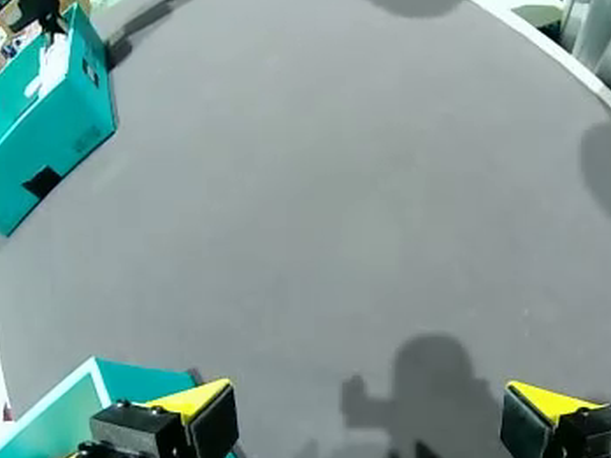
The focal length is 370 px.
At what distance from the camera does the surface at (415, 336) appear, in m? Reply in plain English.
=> The range from the camera to the surface at (415, 336) is 0.313 metres.
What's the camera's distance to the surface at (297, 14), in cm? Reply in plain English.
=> The z-distance from the camera to the surface at (297, 14) is 55.3 centimetres.
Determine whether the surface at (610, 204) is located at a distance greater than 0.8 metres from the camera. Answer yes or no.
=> No
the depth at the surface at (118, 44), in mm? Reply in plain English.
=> The surface at (118, 44) lies at roughly 680 millimetres from the camera.
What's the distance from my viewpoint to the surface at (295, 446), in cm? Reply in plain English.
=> The camera is separated from the surface at (295, 446) by 29.8 centimetres.
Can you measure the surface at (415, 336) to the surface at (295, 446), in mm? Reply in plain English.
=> Taking depth into account, the surface at (415, 336) and the surface at (295, 446) are 152 millimetres apart.
